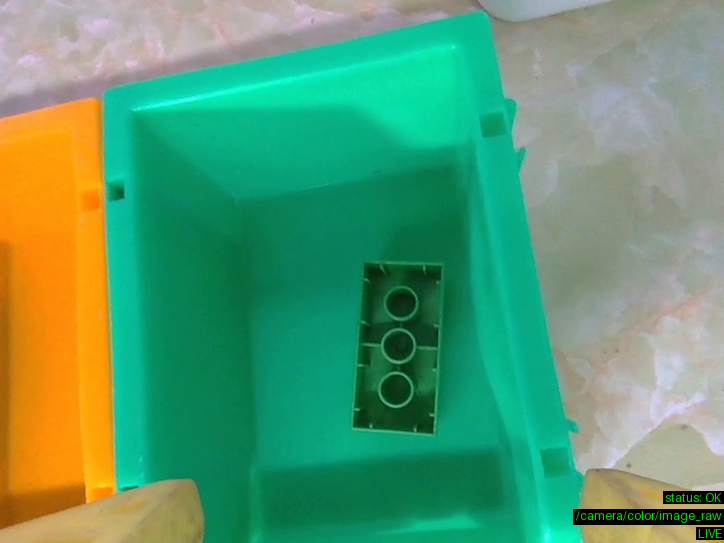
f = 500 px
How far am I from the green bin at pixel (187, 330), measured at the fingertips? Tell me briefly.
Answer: Around 0.106 m to the green bin at pixel (187, 330).
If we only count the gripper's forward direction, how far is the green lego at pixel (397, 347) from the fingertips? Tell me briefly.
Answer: About 0.094 m, forward only.
